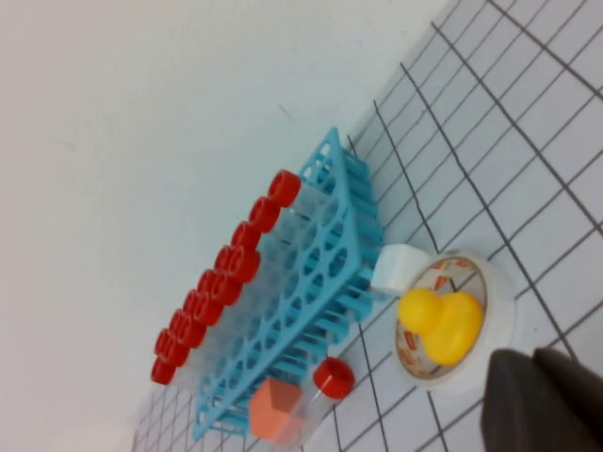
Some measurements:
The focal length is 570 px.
1. Going by depth from the camera, is the surface at (589, 348) the nearer one relative to the surface at (177, 174)? Answer yes or no.
yes
2. how far away is the surface at (24, 305) from the camera in this shot
Reply in plain English.
From the viewpoint of this photo, the surface at (24, 305) is 729 millimetres away.
3. What's the distance to the surface at (253, 298) from the camera position? Reply in plain English.
The distance from the camera to the surface at (253, 298) is 480 millimetres.
4. please estimate depth for the surface at (220, 397)
Reply in plain English.
The range from the camera to the surface at (220, 397) is 531 millimetres.
